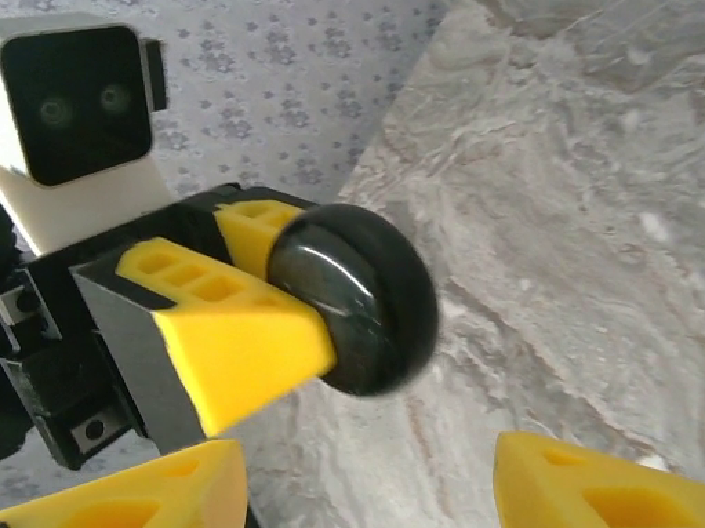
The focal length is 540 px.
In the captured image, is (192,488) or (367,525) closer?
(192,488)

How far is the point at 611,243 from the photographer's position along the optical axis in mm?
427

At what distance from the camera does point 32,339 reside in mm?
154

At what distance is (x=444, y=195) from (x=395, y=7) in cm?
33.7

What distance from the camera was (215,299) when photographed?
4.70 inches

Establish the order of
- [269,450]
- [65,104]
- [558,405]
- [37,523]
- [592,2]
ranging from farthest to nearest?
[269,450] > [592,2] > [558,405] > [65,104] > [37,523]

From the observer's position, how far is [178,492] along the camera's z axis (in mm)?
72

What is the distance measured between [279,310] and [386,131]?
2.147 ft

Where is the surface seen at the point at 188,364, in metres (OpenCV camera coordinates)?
(-0.034, 0.021, 0.113)

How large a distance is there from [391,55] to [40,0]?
444 millimetres

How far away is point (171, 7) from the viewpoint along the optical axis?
62.9 centimetres

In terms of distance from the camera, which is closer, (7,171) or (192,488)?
(192,488)

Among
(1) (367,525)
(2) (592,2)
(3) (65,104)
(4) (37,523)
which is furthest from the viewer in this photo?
(2) (592,2)

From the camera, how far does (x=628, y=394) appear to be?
1.223 feet

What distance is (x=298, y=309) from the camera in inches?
4.47

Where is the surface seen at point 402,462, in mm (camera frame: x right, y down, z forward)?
(46, 182, 494)

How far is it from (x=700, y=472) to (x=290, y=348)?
0.33 metres

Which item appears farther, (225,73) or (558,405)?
(225,73)

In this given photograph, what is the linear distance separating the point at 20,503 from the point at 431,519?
58.4 cm

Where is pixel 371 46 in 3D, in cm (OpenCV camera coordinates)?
(2.8, -31.2, 76.5)

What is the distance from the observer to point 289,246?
116mm

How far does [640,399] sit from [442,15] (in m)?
0.64

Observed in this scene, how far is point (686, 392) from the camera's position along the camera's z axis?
1.139 ft
